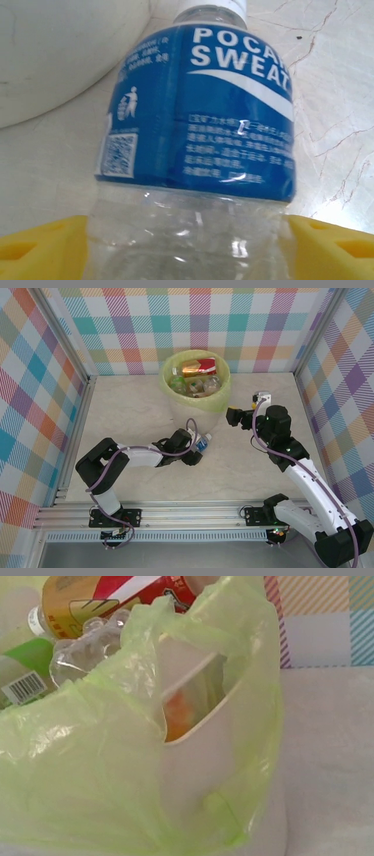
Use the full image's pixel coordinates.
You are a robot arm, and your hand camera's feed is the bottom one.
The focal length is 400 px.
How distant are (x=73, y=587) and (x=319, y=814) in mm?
318

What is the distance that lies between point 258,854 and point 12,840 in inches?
7.88

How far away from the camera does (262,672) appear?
21.4 cm

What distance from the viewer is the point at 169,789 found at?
20.1 centimetres

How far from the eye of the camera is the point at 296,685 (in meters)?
0.57

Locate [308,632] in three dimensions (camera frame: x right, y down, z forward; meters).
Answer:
(0.172, -0.118, 0.565)

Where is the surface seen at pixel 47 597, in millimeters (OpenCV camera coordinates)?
(-109, -92, 318)

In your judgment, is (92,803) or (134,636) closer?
(134,636)

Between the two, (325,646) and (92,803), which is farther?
(325,646)

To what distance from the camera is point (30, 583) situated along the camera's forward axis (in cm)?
36.2

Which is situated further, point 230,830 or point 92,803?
point 230,830

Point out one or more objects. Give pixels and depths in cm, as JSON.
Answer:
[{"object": "bin", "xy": [213, 820], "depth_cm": 23.0}, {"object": "barcode", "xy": [25, 687], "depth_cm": 29.7}, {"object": "yellow-green bag", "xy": [80, 778], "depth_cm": 15.5}]

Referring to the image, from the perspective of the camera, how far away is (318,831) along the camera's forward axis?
1.306ft

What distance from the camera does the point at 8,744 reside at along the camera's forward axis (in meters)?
0.14

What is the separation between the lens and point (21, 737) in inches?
5.65

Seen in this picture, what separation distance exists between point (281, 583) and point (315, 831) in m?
0.32

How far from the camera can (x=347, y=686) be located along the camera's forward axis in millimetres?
537

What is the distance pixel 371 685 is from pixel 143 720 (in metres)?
0.46
